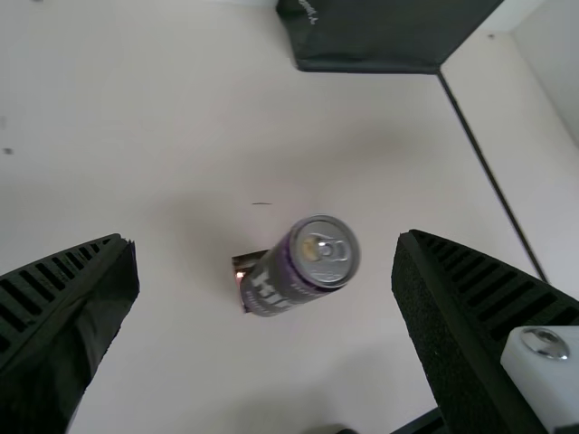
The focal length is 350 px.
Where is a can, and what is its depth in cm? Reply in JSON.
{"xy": [314, 259], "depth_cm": 24.8}
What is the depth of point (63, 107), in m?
0.38
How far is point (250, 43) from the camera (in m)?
0.50
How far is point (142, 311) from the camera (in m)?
0.33
